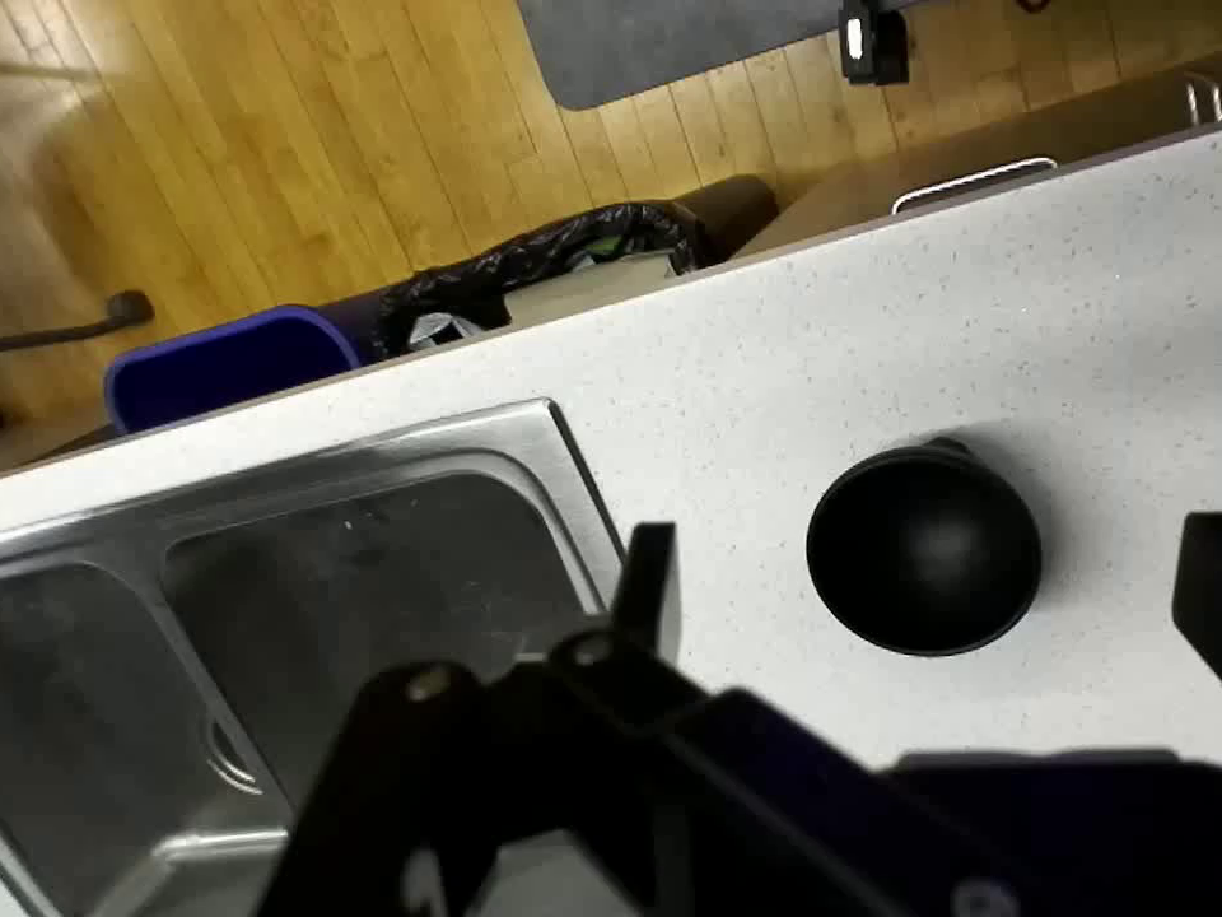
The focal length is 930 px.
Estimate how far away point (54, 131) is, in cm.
169.8
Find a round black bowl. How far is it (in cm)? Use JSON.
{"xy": [923, 555], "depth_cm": 54.2}
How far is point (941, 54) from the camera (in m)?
1.261
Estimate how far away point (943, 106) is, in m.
1.284
